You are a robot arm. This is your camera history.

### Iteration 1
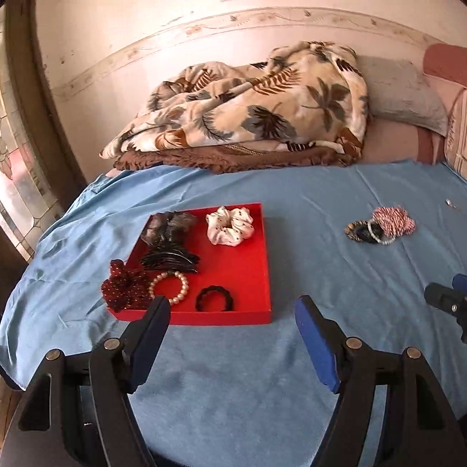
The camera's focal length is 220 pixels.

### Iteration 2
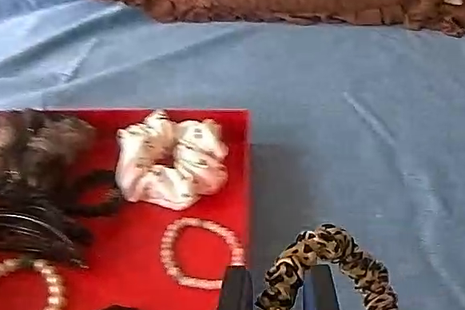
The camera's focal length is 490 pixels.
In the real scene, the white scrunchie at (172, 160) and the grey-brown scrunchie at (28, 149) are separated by 11.2 centimeters, point to point.
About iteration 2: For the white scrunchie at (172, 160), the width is 8.1 centimeters.
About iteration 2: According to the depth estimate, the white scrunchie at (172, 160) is 37.2 centimeters from the camera.
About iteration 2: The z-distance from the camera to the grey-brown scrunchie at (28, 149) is 33.0 centimeters.
